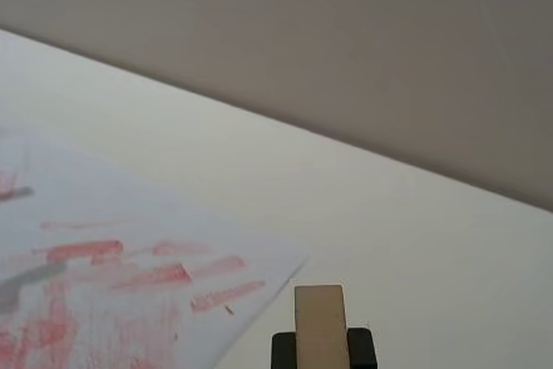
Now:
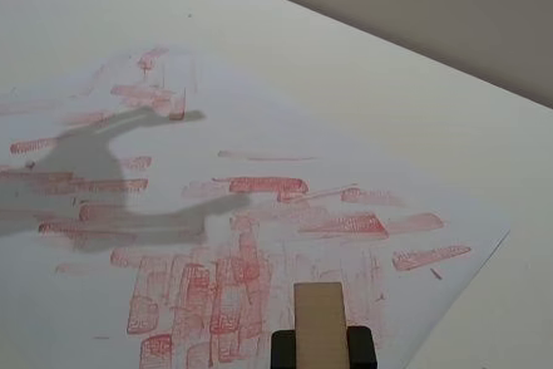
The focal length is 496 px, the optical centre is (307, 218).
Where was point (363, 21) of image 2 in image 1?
[196, 86]
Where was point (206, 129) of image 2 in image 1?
[31, 204]
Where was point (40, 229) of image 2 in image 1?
out of view
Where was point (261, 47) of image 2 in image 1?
[96, 119]
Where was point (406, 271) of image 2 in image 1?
[203, 311]
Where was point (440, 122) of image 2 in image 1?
[256, 171]
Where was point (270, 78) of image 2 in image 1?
[101, 148]
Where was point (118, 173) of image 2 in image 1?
out of view
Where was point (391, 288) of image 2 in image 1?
[187, 328]
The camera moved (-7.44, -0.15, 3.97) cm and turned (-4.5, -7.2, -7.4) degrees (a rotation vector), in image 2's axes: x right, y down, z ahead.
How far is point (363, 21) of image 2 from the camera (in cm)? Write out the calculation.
Match in image 1: (196, 86)
Lens distortion: small
Without the rotation = (196, 86) rotated by (4.5, 7.2, 7.4) degrees = (278, 37)
Shift in x = 278 - 363 = -85 px
Pixels from centre = 278 - 307 = -29 px
Depth = (focal length * move right - pixels from centre * move ahead) / shift = (496 * (-7.44) - (-29) * 3.97) / (-85) = (-3690.24 - (-115.13)) / (-85) = -3575.11 / (-85) = 42.1 cm
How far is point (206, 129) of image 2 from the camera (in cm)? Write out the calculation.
Match in image 1: (31, 204)
Lens distortion: small
Without the rotation = (31, 204) rotated by (4.5, 7.2, 7.4) degrees = (112, 137)
Shift in x = 112 - 206 = -94 px
Pixels from centre = 112 - 307 = -195 px
Depth = (focal length * move right - pixels from centre * move ahead) / shift = (496 * (-7.44) - (-195) * 3.97) / (-94) = (-3690.24 - (-774.15)) / (-94) = -2916.09 / (-94) = 31.0 cm
